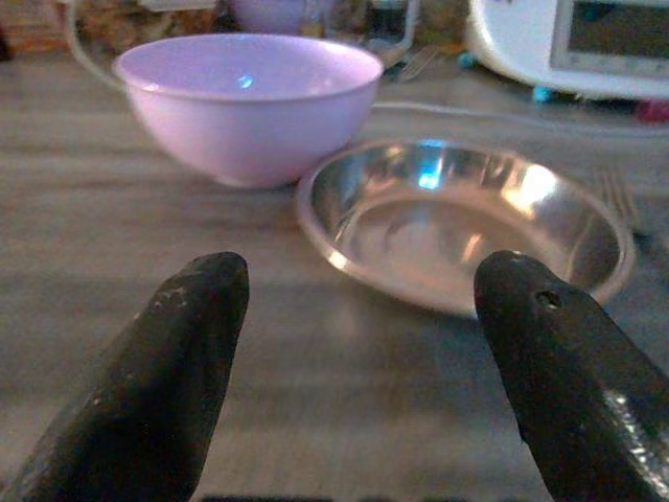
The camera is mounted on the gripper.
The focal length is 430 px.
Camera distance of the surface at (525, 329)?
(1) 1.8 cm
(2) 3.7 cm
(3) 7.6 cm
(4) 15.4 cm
3
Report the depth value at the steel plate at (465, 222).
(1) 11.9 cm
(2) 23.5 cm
2
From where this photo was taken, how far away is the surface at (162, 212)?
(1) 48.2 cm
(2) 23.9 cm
2
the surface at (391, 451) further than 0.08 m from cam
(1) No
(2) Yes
2
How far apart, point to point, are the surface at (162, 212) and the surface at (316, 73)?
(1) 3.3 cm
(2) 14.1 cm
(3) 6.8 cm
2
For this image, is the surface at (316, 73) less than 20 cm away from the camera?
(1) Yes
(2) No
2
